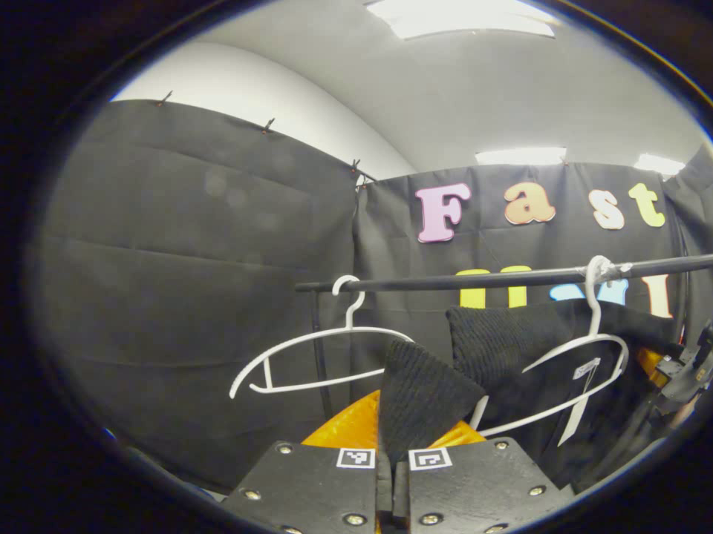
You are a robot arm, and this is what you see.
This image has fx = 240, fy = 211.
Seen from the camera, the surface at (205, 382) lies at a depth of 58.7cm.
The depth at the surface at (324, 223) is 120.2cm.
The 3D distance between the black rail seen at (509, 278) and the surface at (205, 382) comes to 88.8cm.
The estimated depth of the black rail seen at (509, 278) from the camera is 22.6cm.
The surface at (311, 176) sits 118.4cm from the camera.
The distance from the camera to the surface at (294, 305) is 96.5cm.
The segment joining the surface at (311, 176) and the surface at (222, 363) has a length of 108.3cm.
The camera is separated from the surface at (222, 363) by 66.1cm.
